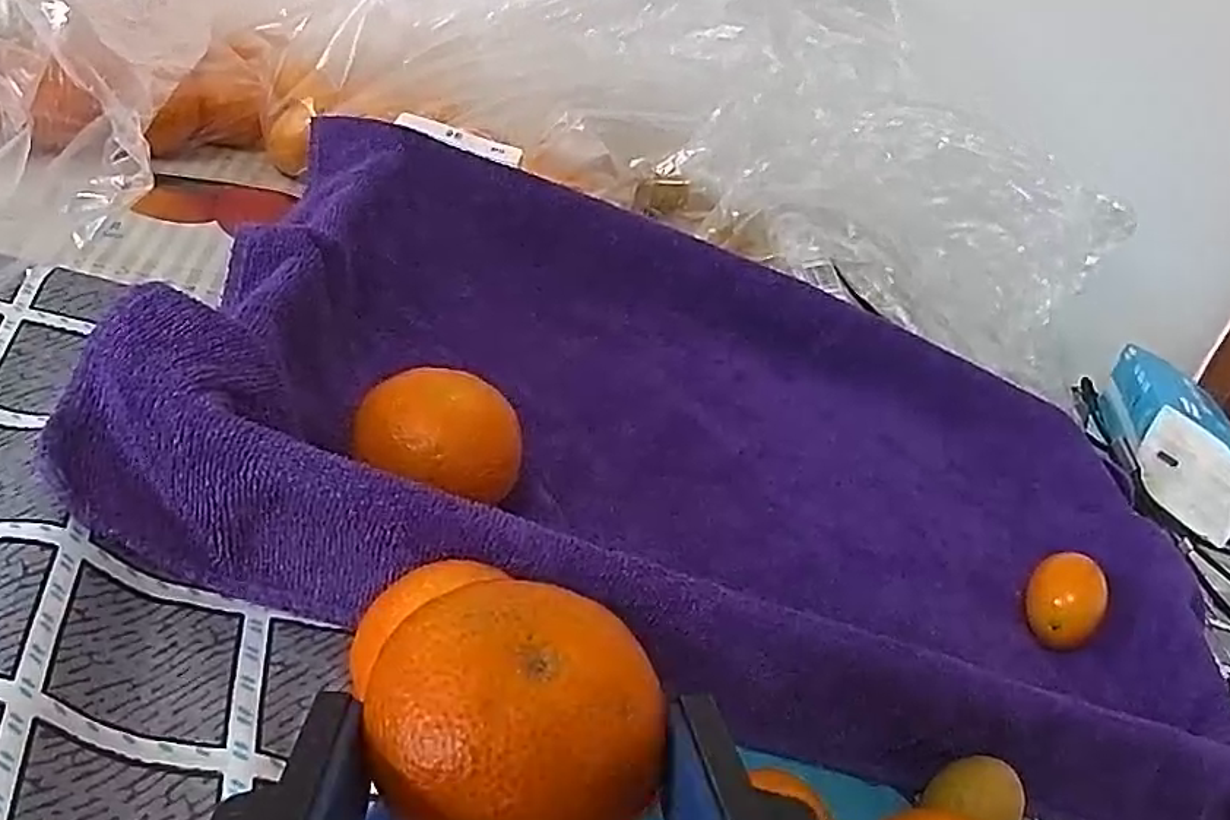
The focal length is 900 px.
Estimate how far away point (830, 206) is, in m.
0.404
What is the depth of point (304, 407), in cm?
20.3
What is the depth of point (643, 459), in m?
0.267
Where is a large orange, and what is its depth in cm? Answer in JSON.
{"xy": [514, 728], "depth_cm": 10.1}
